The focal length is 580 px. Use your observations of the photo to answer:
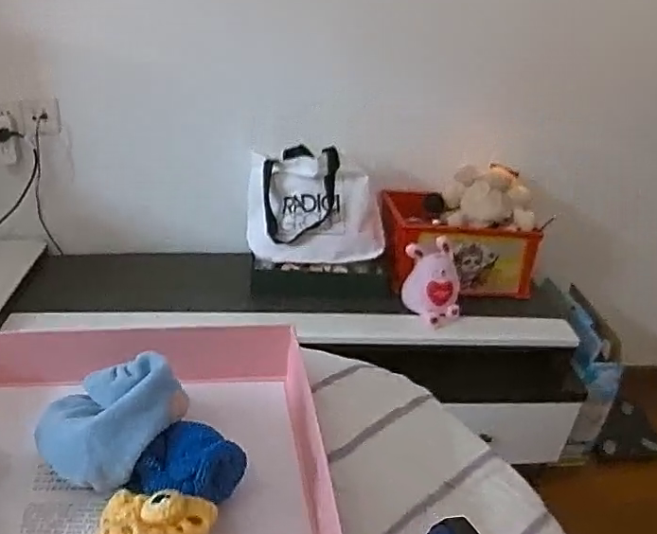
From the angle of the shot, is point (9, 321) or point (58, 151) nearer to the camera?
point (9, 321)

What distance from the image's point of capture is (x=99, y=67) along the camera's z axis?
1.230m

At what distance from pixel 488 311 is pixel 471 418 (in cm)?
24.3

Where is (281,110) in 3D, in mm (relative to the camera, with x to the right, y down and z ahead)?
(-96, -367, 1340)

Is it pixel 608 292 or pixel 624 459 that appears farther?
pixel 608 292

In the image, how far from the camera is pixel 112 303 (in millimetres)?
1196

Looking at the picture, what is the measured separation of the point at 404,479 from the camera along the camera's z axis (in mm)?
367

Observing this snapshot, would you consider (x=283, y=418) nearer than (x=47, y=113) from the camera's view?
Yes

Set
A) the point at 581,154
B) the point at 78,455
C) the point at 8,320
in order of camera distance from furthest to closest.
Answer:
the point at 581,154 > the point at 8,320 > the point at 78,455

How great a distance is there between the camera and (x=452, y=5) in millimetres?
1280

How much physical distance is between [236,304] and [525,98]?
89.4 cm

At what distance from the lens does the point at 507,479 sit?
1.226 ft

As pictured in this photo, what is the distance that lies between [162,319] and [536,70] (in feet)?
3.587

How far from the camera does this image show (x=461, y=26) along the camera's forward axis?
1304 millimetres

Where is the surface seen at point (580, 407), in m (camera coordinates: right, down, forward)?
(0.648, 0.316, 1.341)

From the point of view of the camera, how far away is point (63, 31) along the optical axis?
1.177 meters

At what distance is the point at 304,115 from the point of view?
4.430 feet

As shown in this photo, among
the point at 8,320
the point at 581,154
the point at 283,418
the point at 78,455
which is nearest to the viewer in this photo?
the point at 78,455

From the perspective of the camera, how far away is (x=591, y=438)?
4.649 feet

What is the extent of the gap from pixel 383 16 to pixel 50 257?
101.7 centimetres

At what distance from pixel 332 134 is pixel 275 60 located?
0.729 feet

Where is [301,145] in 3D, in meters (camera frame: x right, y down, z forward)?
(-0.056, -0.289, 1.378)

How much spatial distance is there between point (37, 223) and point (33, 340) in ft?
3.625
